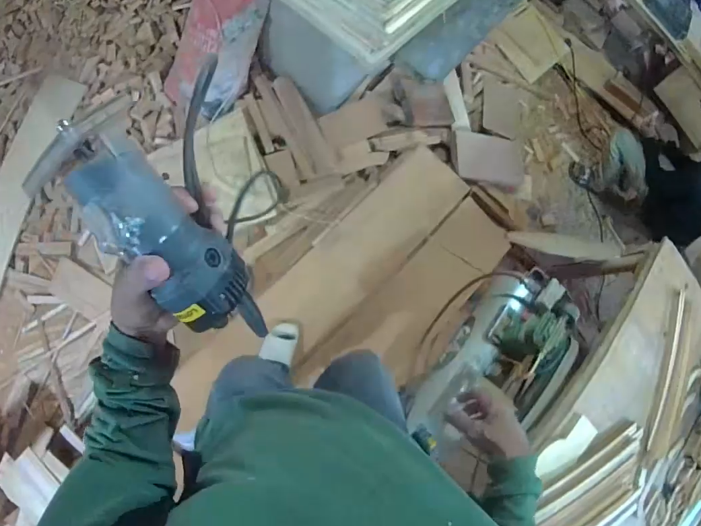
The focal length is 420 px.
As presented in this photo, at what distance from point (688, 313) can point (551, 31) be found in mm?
1564

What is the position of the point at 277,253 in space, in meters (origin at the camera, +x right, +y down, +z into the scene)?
(-0.258, -0.031, 1.463)

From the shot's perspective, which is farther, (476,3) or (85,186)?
(476,3)

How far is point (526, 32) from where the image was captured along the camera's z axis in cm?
171.5

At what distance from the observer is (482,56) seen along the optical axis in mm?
1658

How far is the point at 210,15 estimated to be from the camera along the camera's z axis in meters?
1.07

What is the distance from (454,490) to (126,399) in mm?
309

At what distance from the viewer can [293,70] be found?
4.655ft

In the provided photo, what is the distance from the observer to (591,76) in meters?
1.77

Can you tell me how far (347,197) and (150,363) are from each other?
121.9 cm

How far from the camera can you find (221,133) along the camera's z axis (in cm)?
144.5

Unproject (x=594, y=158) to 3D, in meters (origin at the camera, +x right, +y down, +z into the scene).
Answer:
(1.259, -0.483, 1.803)

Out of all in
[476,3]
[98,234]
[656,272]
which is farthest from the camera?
[656,272]

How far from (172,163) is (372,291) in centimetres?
80.6

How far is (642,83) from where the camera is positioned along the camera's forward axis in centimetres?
180.9

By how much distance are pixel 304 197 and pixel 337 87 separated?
16.47 inches

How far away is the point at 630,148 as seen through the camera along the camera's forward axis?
4.750 ft

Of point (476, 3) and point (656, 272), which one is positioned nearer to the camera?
point (476, 3)

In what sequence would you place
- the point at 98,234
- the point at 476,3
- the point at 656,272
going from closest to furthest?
the point at 98,234
the point at 476,3
the point at 656,272

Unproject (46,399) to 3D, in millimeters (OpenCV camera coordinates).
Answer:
(-1243, 634, 1335)

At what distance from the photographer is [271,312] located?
4.675ft

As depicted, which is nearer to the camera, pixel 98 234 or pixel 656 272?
pixel 98 234

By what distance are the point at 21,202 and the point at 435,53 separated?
1.68 metres
